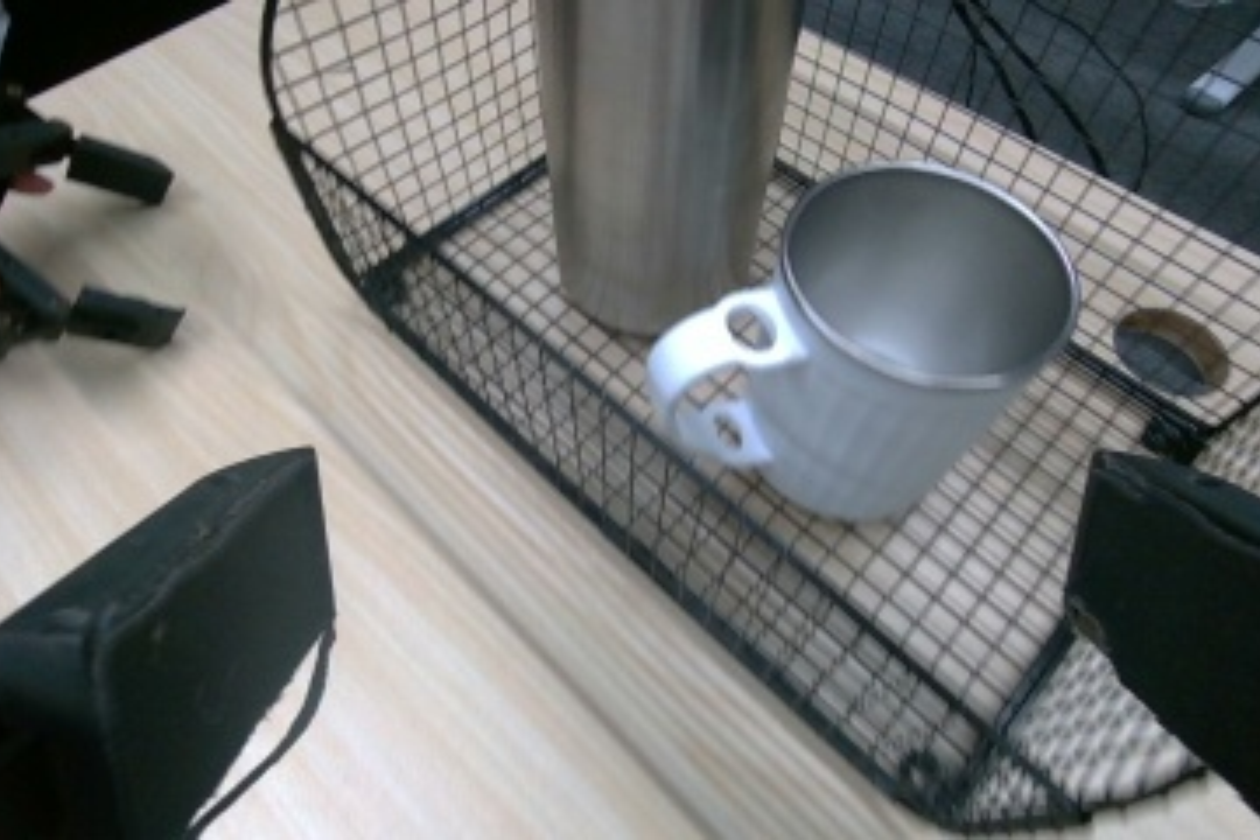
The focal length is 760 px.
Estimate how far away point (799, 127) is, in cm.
41.9
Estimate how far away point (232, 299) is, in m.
0.359
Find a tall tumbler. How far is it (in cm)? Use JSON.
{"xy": [663, 68], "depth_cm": 22.4}
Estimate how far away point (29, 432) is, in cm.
32.3
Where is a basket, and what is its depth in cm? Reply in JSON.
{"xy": [873, 586], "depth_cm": 28.5}
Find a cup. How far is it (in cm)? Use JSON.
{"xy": [911, 316], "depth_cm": 27.9}
